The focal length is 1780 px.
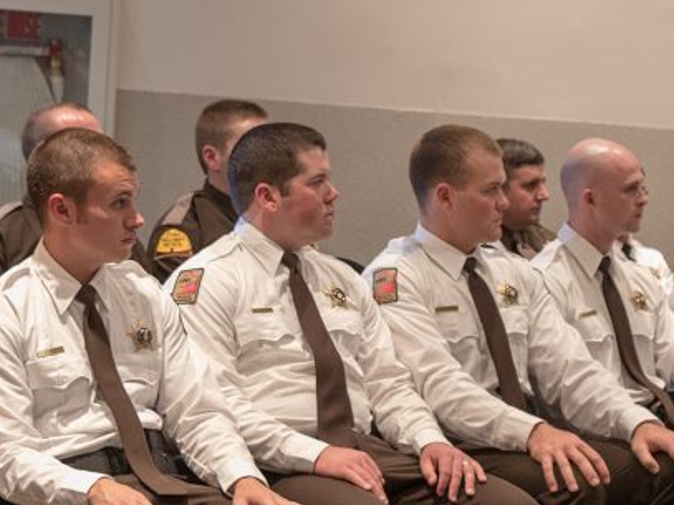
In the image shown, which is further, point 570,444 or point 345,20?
point 345,20

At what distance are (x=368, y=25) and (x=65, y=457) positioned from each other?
3.63 metres

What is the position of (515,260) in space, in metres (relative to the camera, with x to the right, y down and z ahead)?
(0.44, 0.02, 4.39)

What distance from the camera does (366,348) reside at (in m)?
4.06

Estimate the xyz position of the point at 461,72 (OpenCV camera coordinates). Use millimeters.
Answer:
(486, -705, 7007)

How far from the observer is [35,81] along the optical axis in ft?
21.7

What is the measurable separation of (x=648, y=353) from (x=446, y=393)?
0.73 meters

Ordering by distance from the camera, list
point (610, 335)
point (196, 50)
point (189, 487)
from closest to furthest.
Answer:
point (189, 487), point (610, 335), point (196, 50)

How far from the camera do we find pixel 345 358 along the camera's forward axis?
401cm

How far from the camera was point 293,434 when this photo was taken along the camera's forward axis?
377cm

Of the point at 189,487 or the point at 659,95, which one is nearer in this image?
the point at 189,487

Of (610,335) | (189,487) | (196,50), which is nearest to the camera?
(189,487)

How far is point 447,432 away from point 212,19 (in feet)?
9.76

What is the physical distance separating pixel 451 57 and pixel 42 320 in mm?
3661

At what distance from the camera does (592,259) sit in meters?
4.53

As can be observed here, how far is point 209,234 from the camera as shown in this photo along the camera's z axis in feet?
17.2

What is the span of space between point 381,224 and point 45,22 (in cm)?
144

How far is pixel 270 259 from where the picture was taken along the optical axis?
4.01 meters

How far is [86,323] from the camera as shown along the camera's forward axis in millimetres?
3654

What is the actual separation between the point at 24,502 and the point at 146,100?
3395mm

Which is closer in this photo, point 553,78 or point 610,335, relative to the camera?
point 610,335

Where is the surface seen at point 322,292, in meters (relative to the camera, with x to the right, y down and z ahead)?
(-0.03, 0.09, 4.02)

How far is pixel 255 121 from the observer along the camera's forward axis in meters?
5.47
